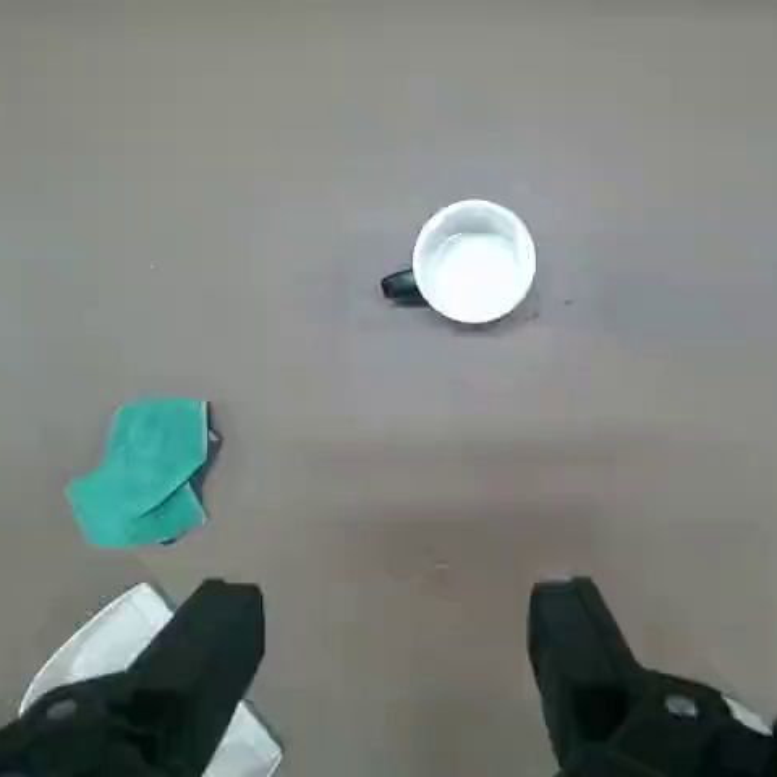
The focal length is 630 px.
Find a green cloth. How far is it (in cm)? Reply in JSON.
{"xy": [135, 501], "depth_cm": 55.8}
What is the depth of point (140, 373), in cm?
58.7
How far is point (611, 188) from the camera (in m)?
0.566
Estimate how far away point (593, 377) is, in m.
0.582
